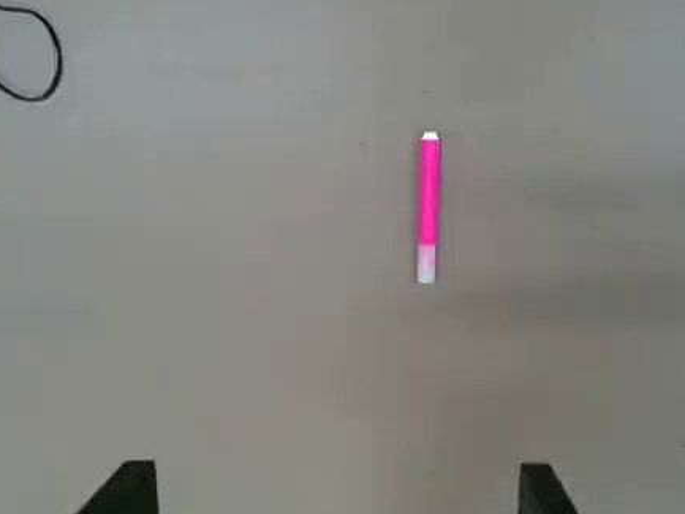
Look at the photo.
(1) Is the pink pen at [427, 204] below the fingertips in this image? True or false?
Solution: false
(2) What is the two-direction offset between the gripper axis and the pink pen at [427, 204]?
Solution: right: 49 millimetres; up: 61 millimetres
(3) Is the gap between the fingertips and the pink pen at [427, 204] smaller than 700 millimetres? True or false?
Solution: true
